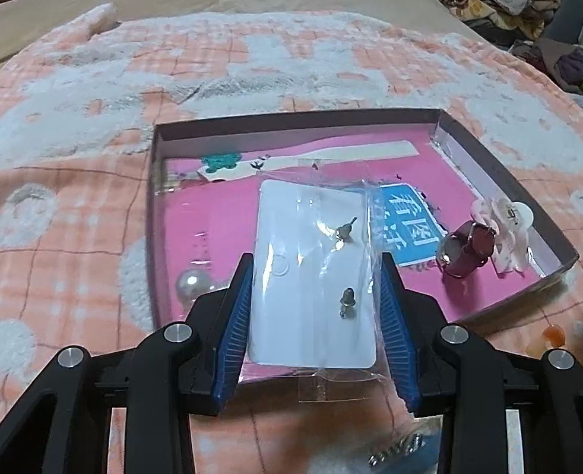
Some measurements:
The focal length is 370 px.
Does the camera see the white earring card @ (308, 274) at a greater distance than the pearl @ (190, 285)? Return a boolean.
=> false
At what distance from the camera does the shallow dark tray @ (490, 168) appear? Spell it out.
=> thirty-two centimetres
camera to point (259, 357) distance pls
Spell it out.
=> ten centimetres
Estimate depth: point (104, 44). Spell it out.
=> forty-nine centimetres
